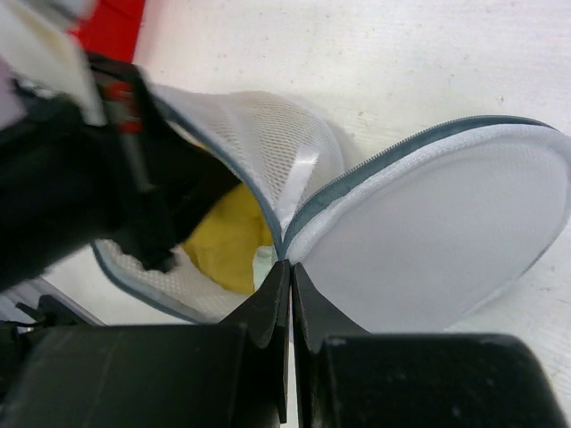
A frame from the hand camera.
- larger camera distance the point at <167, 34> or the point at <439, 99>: The point at <167, 34>.
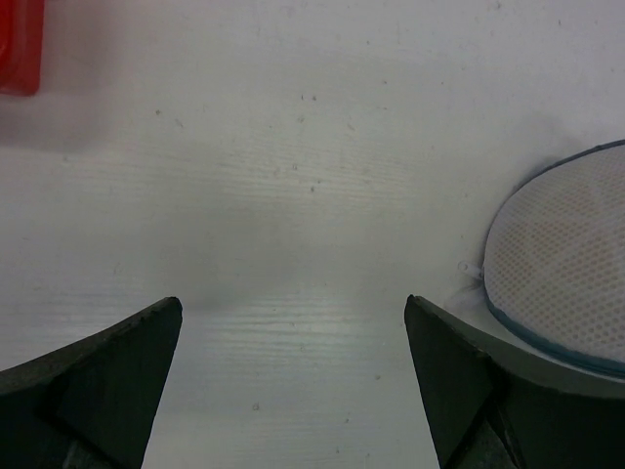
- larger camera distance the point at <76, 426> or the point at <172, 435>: The point at <172, 435>.
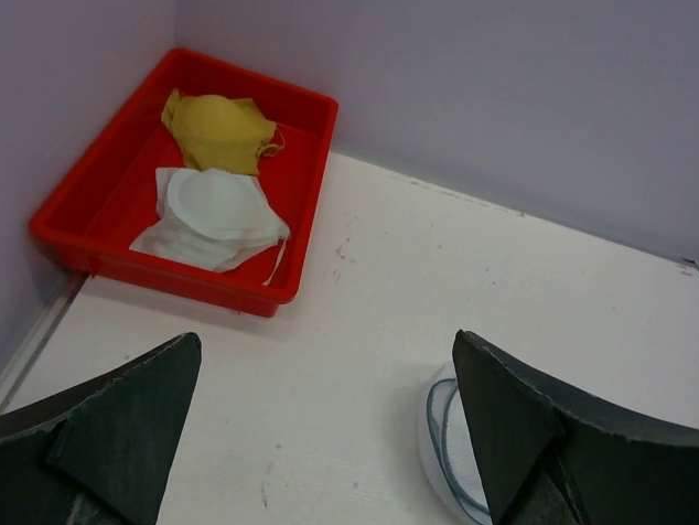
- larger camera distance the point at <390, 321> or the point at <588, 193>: The point at <588, 193>.
